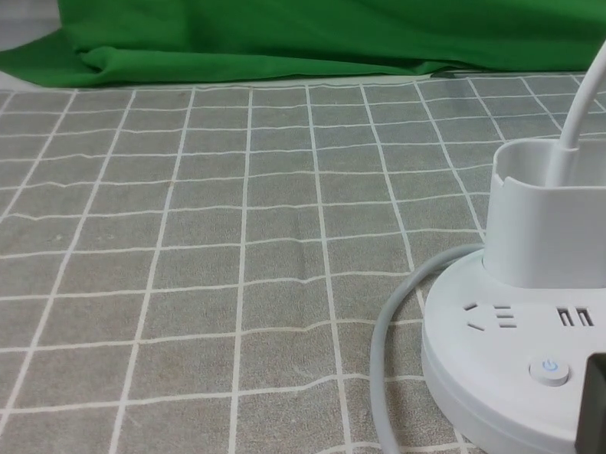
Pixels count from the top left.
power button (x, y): column 548, row 370
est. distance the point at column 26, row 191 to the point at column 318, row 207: 19.0 cm
